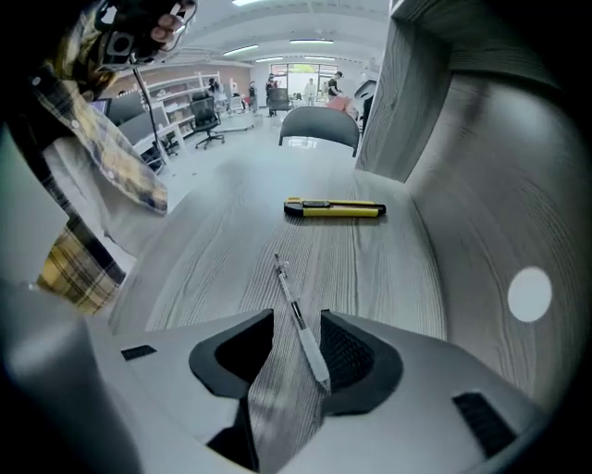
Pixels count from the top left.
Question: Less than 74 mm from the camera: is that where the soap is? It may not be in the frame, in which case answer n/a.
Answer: n/a

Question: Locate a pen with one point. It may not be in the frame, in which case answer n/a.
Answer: (287,293)

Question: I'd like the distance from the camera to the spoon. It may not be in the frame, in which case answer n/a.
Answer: n/a

